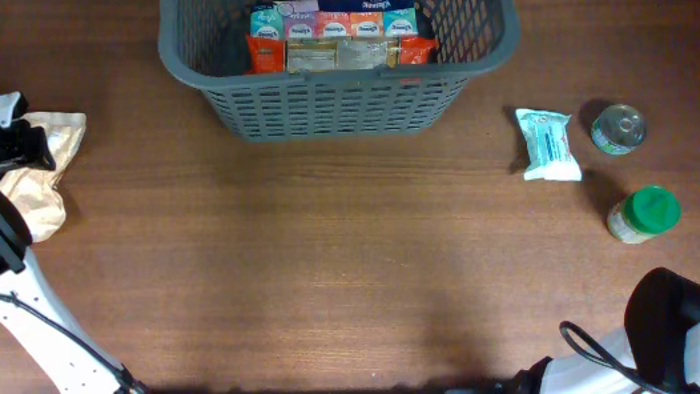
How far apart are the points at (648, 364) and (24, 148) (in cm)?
77.8
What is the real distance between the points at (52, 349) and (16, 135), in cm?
35.8
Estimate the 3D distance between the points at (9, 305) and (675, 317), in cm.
59.3
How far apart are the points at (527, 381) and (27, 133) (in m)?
0.73
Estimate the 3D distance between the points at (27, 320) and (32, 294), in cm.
2.7
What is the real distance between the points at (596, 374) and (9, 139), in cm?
78.4
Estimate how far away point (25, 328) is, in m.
0.62
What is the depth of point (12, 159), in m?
0.85
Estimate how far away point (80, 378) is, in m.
0.65
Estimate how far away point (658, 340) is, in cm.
45.6
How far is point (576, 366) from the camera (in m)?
0.63
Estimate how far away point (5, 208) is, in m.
0.60
